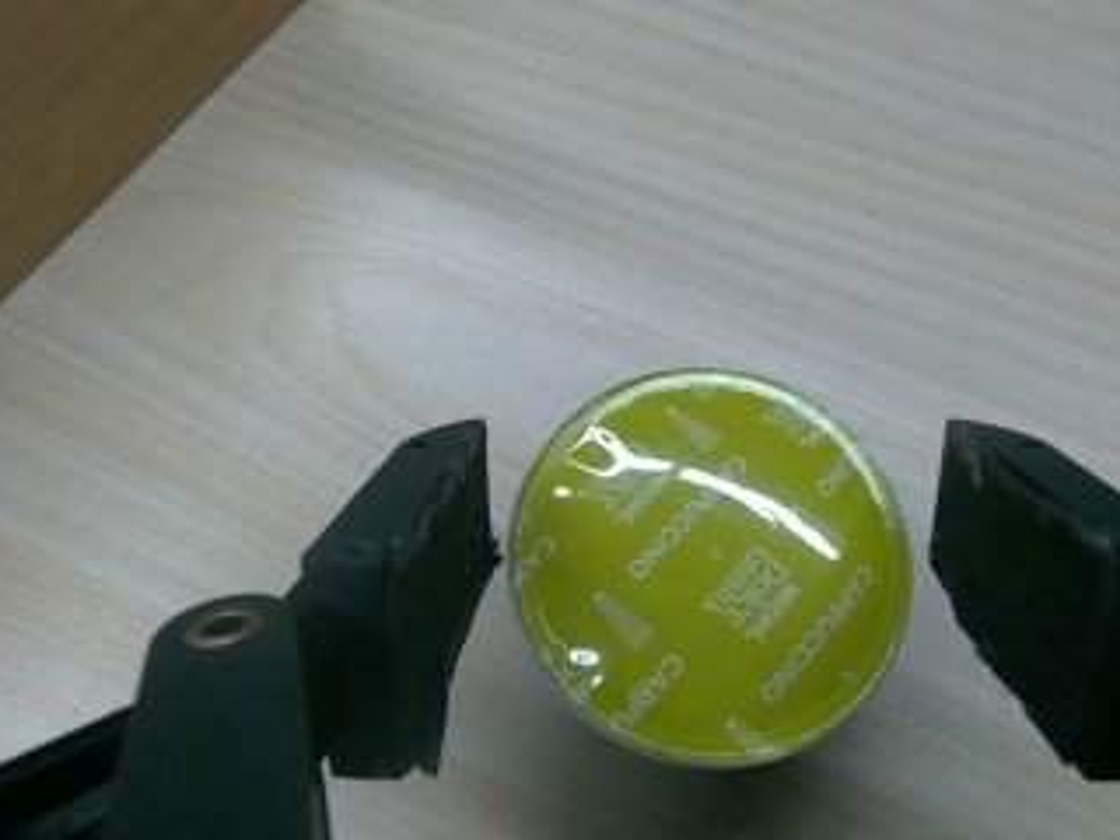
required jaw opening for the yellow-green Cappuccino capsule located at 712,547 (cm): 4.9
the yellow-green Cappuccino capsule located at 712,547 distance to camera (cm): 8.1
